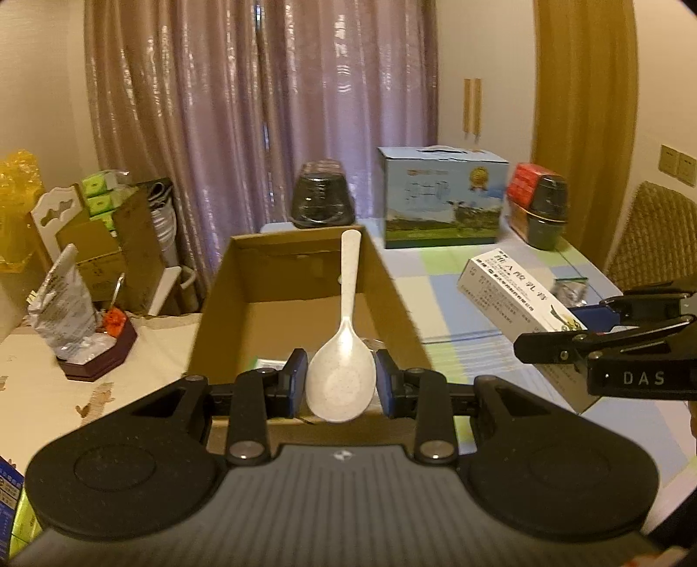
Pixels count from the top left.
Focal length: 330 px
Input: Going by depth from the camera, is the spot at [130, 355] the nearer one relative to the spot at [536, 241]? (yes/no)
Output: no
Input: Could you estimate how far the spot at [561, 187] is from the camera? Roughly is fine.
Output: about 60 cm
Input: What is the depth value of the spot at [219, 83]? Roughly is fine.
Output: about 126 cm
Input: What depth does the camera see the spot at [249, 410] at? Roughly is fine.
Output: about 8 cm
